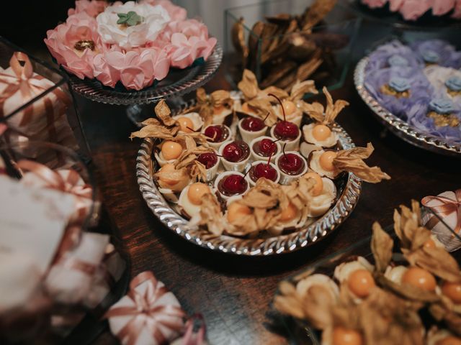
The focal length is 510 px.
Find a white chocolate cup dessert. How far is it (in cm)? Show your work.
Pixel: (323, 199)
Edges: (313, 217), (332, 181)
Size in pixels = sqrt((332 - 313)^2 + (217 - 181)^2) = 41 px
True size ≈ 4.7 cm
Depth = focal length * true size / size in pixels = 510 * 4.7 / 41 = 58.5 cm
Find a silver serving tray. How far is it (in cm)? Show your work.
Pixel: (244, 242)
Edges: (147, 203), (343, 218)
Size in pixels = sqrt((343 - 147)^2 + (218 - 203)^2) = 197 px
True size ≈ 21.9 cm
Depth = focal length * true size / size in pixels = 510 * 21.9 / 197 = 56.7 cm
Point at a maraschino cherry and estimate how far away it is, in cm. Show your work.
Pixel: (284, 126)
Edges: (272, 93), (289, 139)
Size in pixels = sqrt((289 - 272)^2 + (139 - 93)^2) = 49 px
True size ≈ 6.5 cm
Depth = focal length * true size / size in pixels = 510 * 6.5 / 49 = 67.7 cm
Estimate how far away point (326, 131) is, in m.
0.66
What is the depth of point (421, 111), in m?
0.70
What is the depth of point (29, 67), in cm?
56.9
